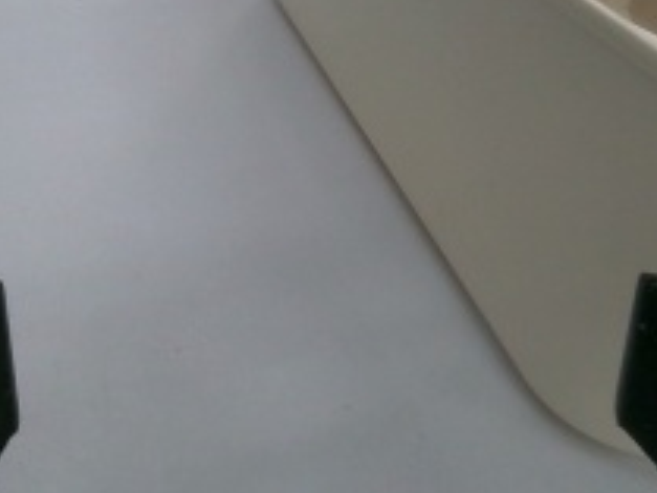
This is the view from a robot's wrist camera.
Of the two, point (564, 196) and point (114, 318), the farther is point (114, 318).
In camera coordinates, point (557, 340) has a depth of 17 cm.
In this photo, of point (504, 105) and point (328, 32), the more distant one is point (328, 32).
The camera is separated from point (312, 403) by 17 cm.
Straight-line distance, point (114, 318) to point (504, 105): 11 cm.
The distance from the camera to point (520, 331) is 18 cm.
